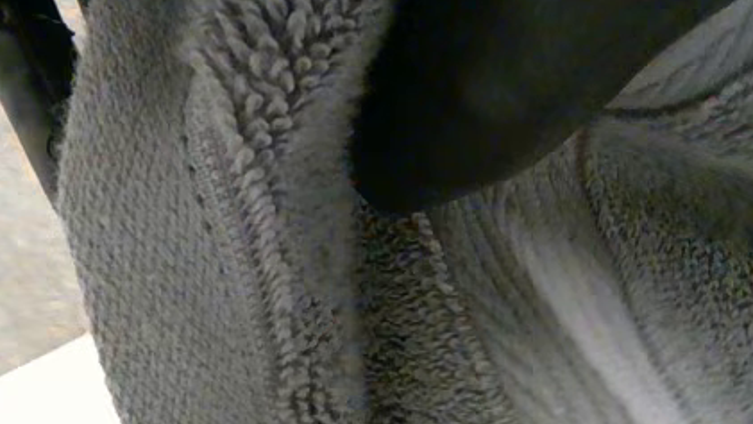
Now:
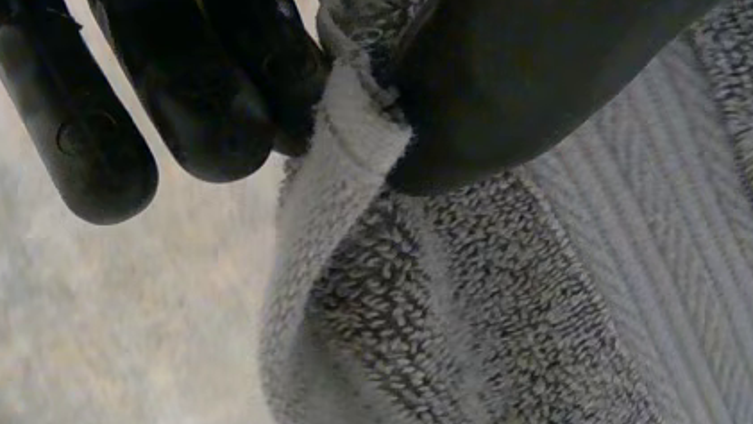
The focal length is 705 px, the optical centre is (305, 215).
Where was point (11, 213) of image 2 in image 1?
out of view
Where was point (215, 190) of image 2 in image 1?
out of view
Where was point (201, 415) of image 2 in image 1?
out of view
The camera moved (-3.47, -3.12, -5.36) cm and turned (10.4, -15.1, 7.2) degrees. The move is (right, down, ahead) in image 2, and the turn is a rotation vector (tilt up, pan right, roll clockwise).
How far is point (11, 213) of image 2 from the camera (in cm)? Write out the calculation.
Match in image 1: out of view, so can't triangulate
Depth ≈ 61.3 cm
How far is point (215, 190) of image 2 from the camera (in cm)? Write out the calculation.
Match in image 1: out of view, so can't triangulate
Depth ≈ 63.4 cm
